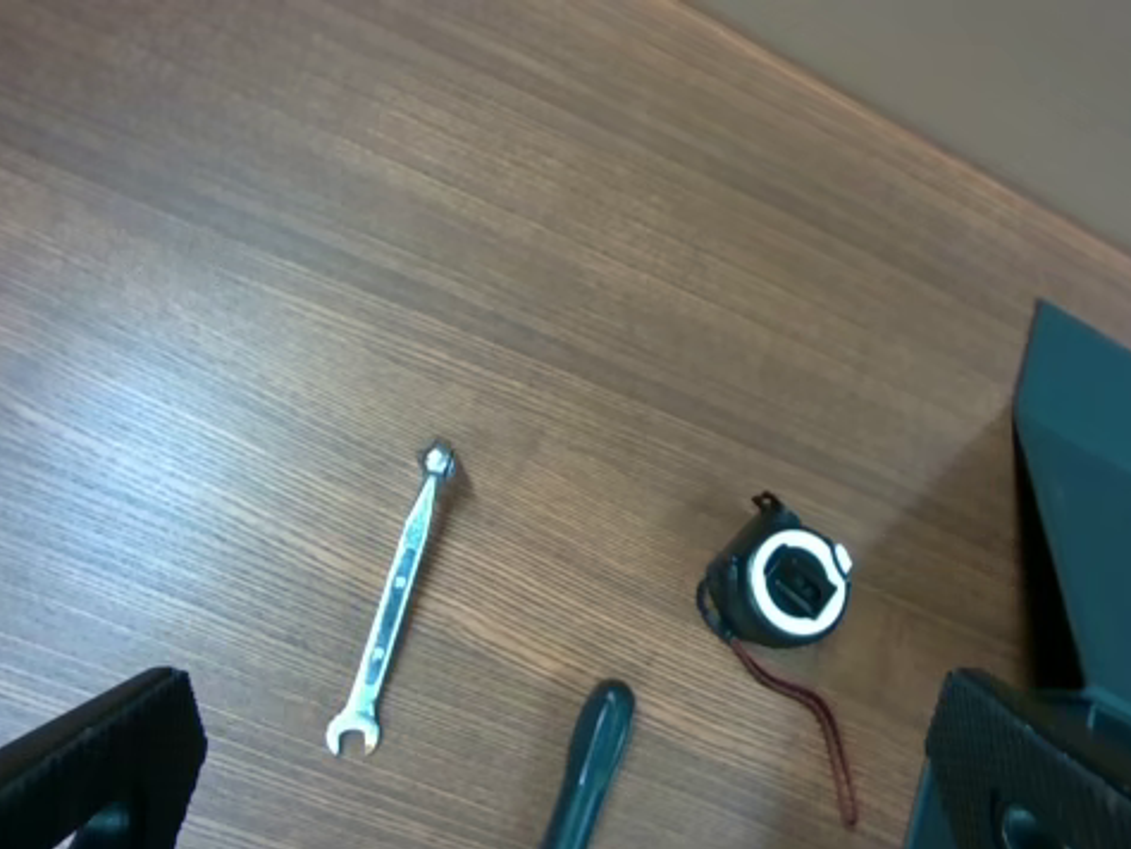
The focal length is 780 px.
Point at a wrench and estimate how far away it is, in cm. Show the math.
Position in the image: (356, 719)
Edge pixels: (354, 731), (450, 448)
Apparent span = sqrt((450 - 354)^2 + (731 - 448)^2) = 299 px
Real span ≈ 12.0 cm
Depth = focal length * real span / apparent span = 780 * 12.0 / 299 = 31.3 cm
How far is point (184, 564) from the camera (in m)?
0.308
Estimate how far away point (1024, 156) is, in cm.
46.2
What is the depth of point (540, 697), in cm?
32.6
